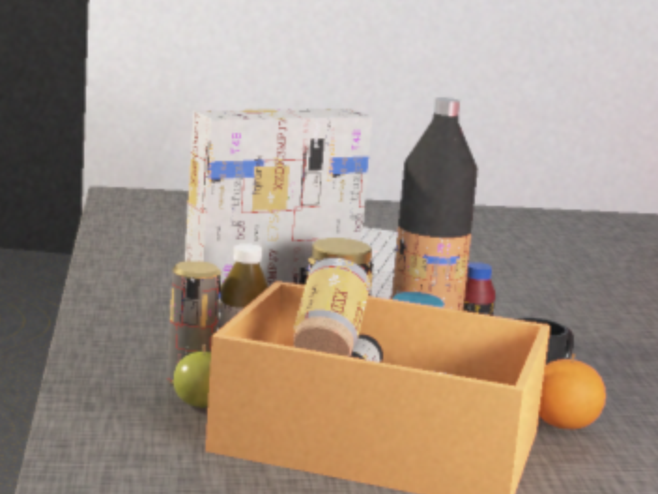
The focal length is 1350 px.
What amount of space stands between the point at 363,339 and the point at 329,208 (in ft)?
0.882

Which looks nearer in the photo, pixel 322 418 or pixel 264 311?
pixel 322 418

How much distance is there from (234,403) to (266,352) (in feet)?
0.209

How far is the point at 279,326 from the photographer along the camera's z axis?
148.8 centimetres

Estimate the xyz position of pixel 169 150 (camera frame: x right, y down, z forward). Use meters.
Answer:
(-0.276, -0.166, 2.330)

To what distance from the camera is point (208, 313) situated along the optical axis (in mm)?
1459

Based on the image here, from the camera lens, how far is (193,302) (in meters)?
1.449

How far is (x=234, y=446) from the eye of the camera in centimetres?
132.1

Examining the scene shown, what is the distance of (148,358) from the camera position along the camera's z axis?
156.2cm

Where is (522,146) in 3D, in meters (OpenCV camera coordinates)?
(0.344, -0.178, 2.401)

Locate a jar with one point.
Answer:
[331,307]

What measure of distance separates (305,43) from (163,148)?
304 mm

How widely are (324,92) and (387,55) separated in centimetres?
12.7

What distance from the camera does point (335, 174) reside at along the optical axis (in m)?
1.617

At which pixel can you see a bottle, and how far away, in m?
(436, 210), 1.570 m

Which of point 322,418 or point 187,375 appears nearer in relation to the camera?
point 322,418

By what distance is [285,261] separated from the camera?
161.8 cm

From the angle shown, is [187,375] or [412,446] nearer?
[412,446]

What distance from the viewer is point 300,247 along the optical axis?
162.2cm

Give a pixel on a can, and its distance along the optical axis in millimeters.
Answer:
(193, 311), 1452 millimeters
